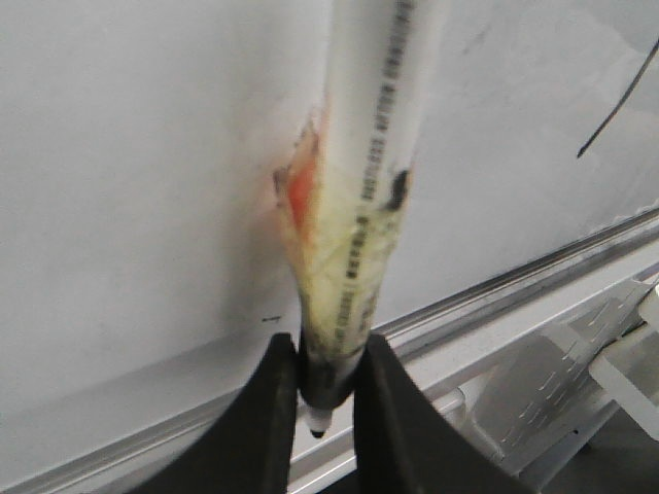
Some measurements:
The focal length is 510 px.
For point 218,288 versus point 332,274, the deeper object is point 218,288.
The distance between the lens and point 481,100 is 12 centimeters.
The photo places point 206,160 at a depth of 9 centimeters.
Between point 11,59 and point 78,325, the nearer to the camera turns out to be point 11,59.
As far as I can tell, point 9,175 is 7 centimeters from the camera.
